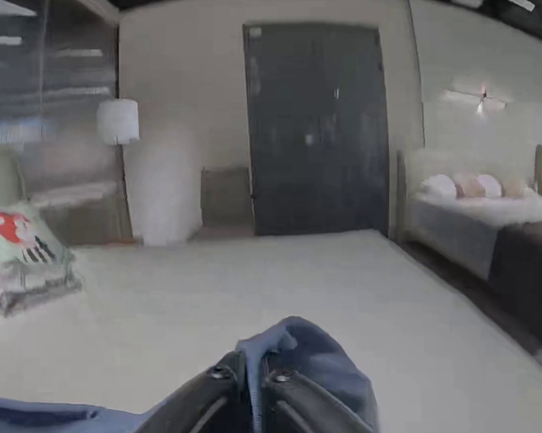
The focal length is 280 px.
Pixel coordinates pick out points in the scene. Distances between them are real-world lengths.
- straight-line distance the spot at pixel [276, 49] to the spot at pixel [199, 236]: 204 cm.
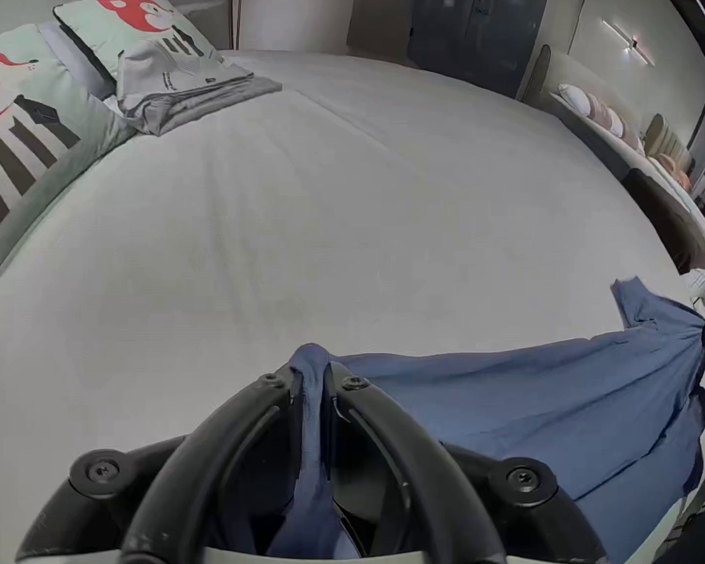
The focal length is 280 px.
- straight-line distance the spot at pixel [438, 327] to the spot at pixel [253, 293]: 16 cm.
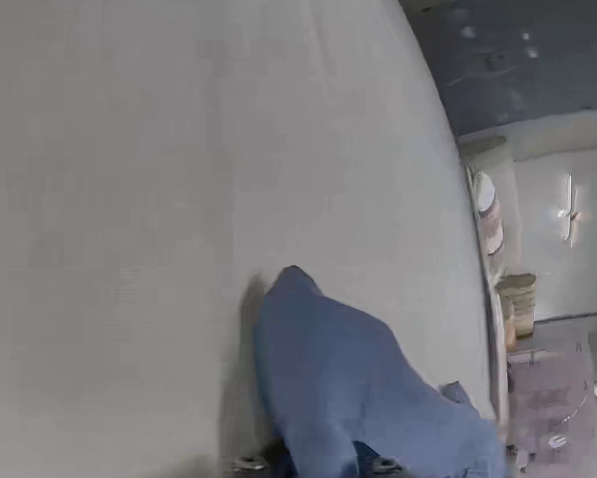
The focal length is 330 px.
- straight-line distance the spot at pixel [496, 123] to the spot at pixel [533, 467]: 623 cm.
